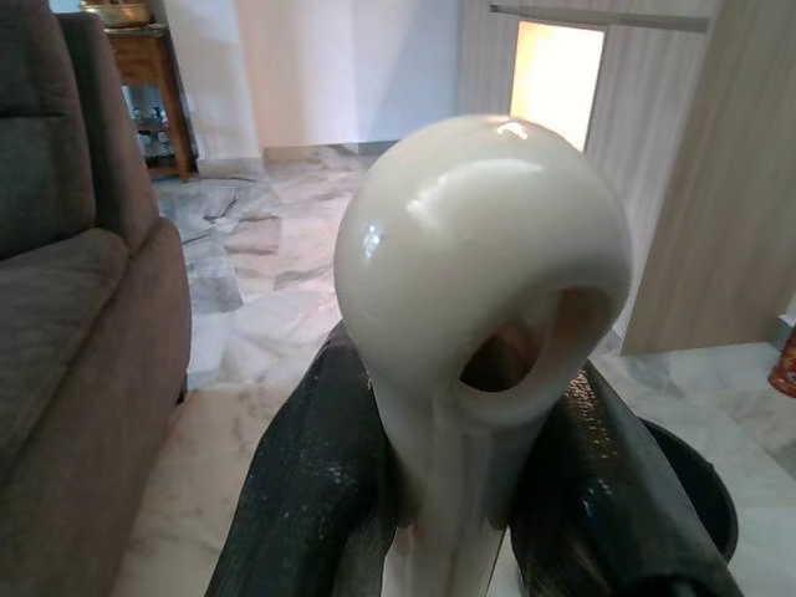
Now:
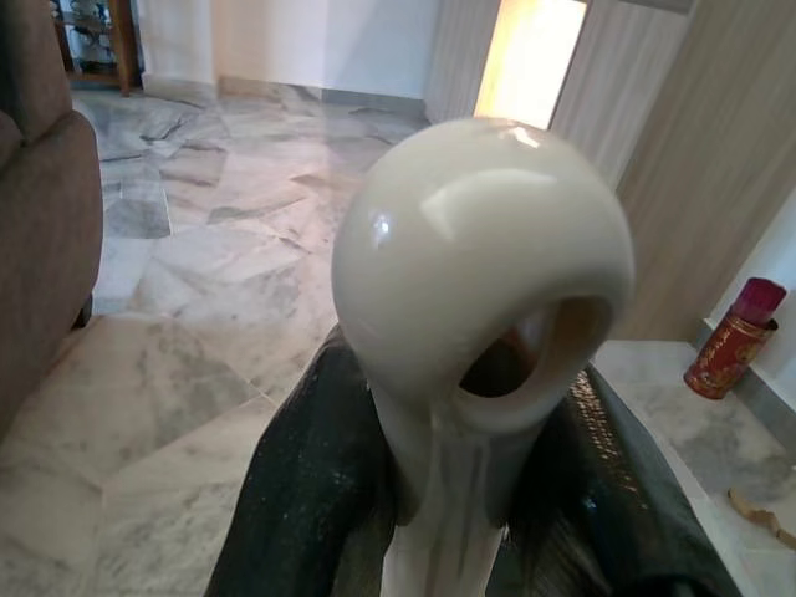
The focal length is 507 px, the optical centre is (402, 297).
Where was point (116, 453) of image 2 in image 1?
[229, 517]
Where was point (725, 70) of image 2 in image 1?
[755, 75]
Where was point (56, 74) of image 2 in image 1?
[147, 189]
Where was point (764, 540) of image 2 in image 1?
out of view
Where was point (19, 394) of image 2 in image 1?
[145, 473]
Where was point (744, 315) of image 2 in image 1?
out of view
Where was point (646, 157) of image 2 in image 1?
[687, 170]
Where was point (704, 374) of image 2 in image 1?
[790, 375]
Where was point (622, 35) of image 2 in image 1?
[644, 58]
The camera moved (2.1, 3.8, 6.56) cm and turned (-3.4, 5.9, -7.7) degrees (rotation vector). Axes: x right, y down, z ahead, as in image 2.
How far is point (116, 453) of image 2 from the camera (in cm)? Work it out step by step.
In image 1: (229, 517)
Lens distortion: small
Without the rotation = (229, 517) rotated by (3.4, -5.9, 7.7) degrees = (146, 462)
Shift in x = 146 - 116 = 30 px
Pixels from centre = 146 - 402 = -256 px
Depth = (focal length · move right - pixels from centre · move ahead) / shift = (507 · 2.1 - (-256) · 6.56) / 30 = (1064.7 - (-1679.36)) / 30 = 2744.06 / 30 = 91.5 cm
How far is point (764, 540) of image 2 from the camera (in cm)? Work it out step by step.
In image 1: out of view, so can't triangulate
Depth by eye ≈ 99.2 cm
